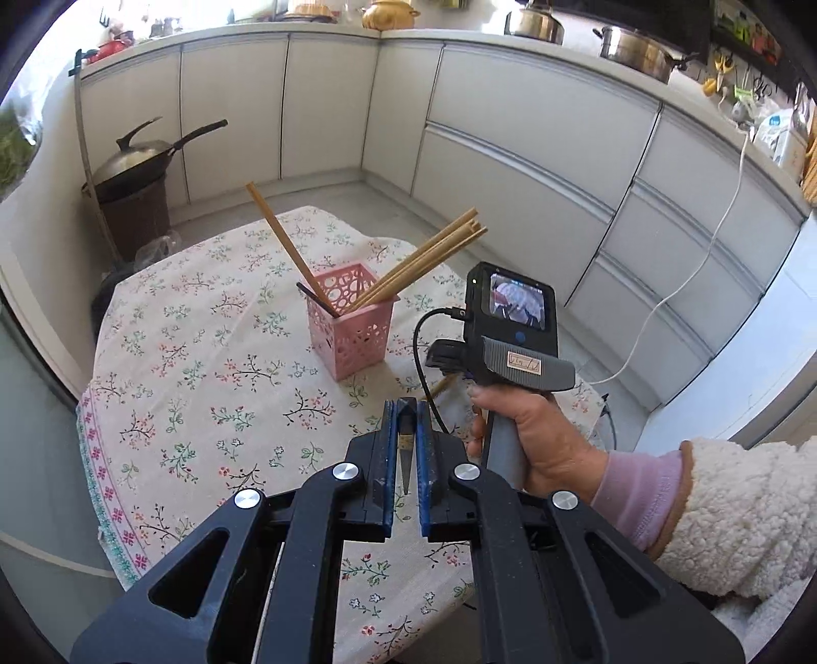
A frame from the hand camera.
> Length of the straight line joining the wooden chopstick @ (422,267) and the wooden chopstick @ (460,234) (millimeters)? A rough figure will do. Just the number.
46
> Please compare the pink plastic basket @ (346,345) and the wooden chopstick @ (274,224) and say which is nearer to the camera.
wooden chopstick
